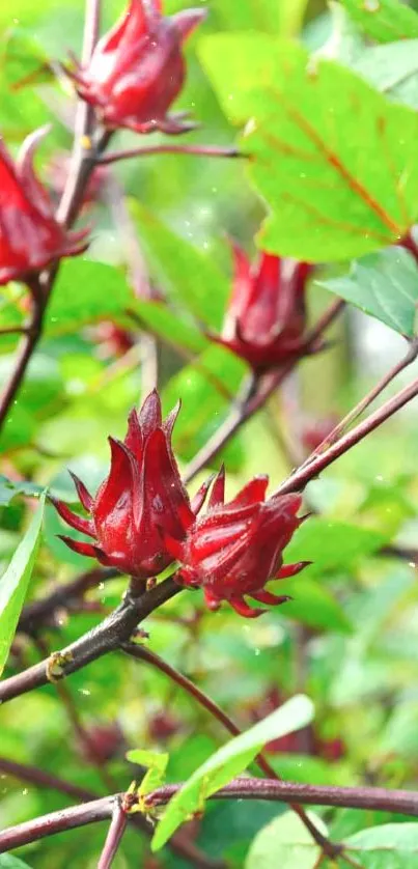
Question: Wider than 0.7 inches? I mean the red pod @ (x=136, y=498). Reply YES or NO.
Answer: YES.

Question: Longest visible extent of the red pod @ (x=136, y=498)? Measure in inches. Roughly is fine.
Answer: Approximately 2 inches.

Question: From where this photo was taken, how far away is the red pod @ (x=136, y=498)? Measure in inches. Roughly is fine.
Answer: Approximately 17 inches.

Question: What depth would a depth sensor at the camera report for the plant stem @ (x=229, y=728)? Measure in inches. Roughly is fine.
Answer: Approximately 19 inches.

